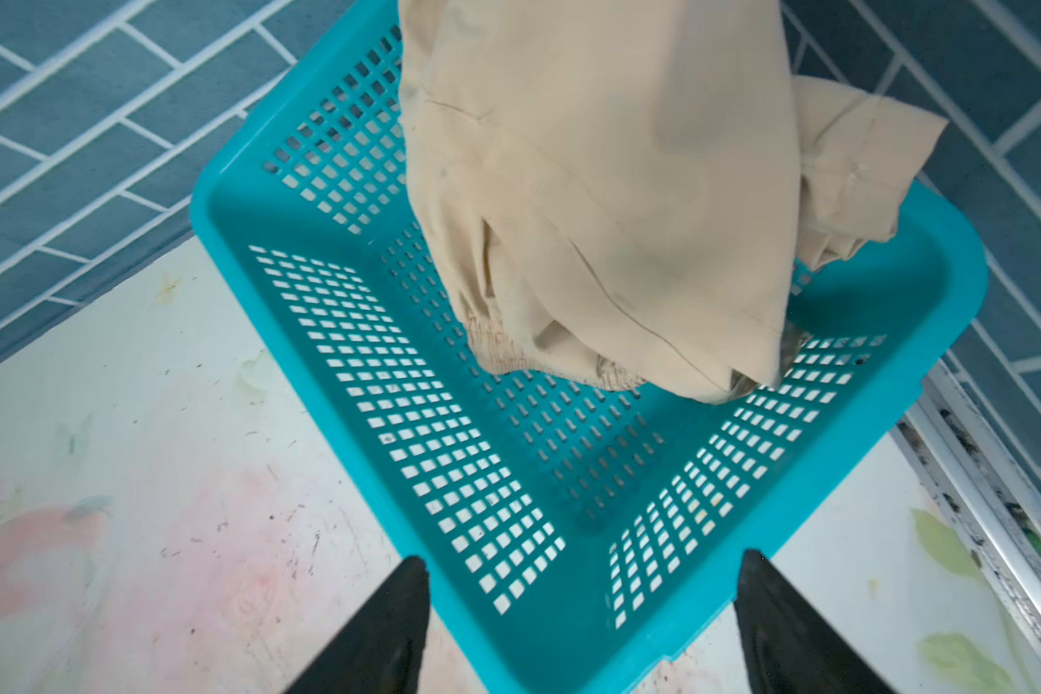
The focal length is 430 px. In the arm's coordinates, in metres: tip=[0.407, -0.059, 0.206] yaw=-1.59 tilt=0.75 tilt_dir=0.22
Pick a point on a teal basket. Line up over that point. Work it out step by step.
Teal basket: at (579, 506)
Going straight down, the gripper lands at: (635, 491)
Error right in the image ~ -0.036 m
Error up in the image ~ -0.010 m
Image right, in the arm's axes = (cos(yaw), sin(yaw)) = (cos(-1.59), sin(-1.59)) = (-0.019, -1.000)
Image up, in the arm's axes = (-sin(yaw), cos(yaw)) = (1.000, -0.019)
Move = error right * image right + error up * image up = -0.036 * (-0.019, -1.000) + (-0.010) * (1.000, -0.019) = (-0.009, 0.036) m
New position = tip + move = (0.407, -0.059) + (-0.009, 0.036) = (0.398, -0.023) m
Distance to move = sqrt((-0.009)**2 + 0.036**2) = 0.037 m
Lined up before the move (within 0.02 m)? 0.037 >= 0.02, so no
